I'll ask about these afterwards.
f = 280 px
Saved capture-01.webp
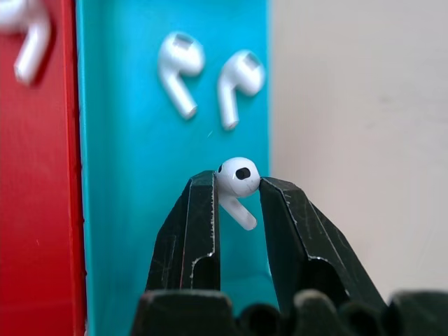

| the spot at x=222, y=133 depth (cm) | 14.0 |
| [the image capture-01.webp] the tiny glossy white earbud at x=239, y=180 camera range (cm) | 10.0 |
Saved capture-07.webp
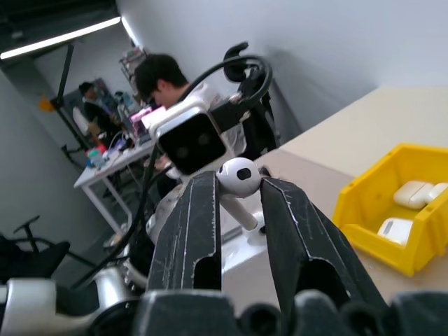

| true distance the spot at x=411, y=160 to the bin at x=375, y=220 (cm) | 10.2 |
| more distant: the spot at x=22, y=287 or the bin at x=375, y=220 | bin at x=375, y=220 |
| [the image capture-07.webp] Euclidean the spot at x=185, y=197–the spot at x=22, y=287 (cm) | 29.9 |
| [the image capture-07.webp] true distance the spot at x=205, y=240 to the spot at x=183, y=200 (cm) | 1.7 |
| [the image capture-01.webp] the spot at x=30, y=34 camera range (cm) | 11.6 |
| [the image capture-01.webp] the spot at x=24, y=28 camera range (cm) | 11.6 |
